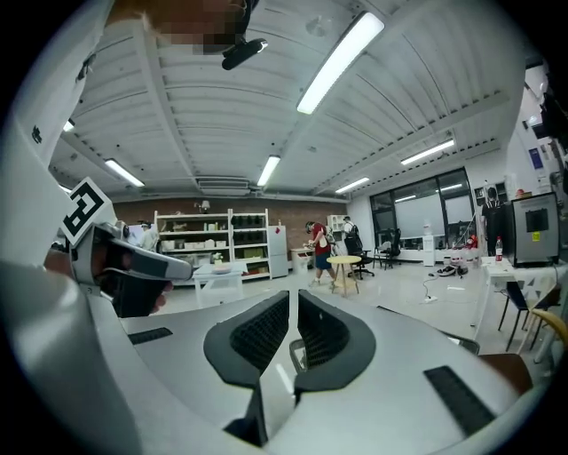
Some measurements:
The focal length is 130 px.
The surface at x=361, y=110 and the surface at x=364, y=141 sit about 0.83 meters from each other.
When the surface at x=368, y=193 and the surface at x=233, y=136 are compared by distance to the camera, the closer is the surface at x=233, y=136.
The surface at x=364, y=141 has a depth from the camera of 2.19 meters.
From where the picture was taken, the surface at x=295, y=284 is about 3.03 meters away.
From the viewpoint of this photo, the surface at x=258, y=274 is 3.48 meters away.
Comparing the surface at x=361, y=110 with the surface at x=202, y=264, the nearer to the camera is the surface at x=361, y=110.
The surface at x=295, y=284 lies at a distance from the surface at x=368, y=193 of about 4.12 meters.
